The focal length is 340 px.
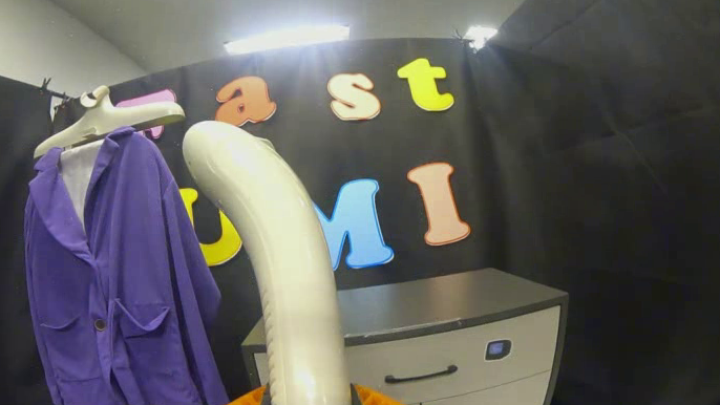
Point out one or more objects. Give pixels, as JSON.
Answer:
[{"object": "grey cabinet", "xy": [437, 340]}]

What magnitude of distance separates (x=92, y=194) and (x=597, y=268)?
1.079m

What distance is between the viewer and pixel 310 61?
125.0cm

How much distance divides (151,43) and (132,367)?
10.178 ft

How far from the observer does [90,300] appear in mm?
419

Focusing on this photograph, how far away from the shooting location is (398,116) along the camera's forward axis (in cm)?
115.6

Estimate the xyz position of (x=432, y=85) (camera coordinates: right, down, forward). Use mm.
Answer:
(279, -498, 1192)

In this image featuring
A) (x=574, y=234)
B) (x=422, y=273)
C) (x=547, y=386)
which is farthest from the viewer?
(x=422, y=273)

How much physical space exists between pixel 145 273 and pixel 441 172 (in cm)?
90.7

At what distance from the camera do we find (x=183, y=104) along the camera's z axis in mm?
1206

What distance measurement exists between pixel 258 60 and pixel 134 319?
121.9 cm

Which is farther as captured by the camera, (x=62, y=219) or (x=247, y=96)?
(x=247, y=96)

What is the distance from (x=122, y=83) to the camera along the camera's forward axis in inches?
49.06

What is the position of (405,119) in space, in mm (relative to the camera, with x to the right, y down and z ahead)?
(162, -331, 1153)

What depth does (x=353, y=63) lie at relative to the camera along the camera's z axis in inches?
48.76

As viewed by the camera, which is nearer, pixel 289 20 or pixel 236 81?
pixel 236 81

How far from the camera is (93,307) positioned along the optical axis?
416 mm

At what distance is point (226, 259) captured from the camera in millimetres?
957
